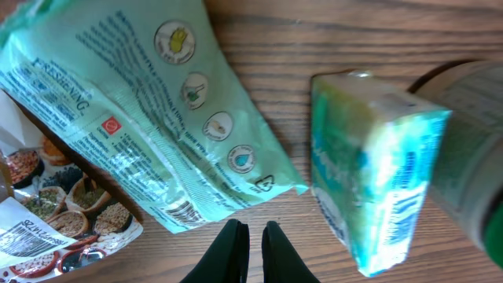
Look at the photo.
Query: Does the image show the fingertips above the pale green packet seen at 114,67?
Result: No.
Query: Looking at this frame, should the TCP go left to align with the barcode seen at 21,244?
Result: yes
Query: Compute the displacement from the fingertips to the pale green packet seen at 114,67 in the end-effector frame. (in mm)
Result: 43 millimeters to the left, 58 millimeters up and 12 millimeters forward in the hand's frame.
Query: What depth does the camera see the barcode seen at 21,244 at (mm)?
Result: The camera is 109 millimeters from the barcode seen at 21,244.
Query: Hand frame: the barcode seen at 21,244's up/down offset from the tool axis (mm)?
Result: Nudge it 16 millimeters down.
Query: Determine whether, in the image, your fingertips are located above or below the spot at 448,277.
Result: The fingertips appear above the spot at 448,277 in the image.
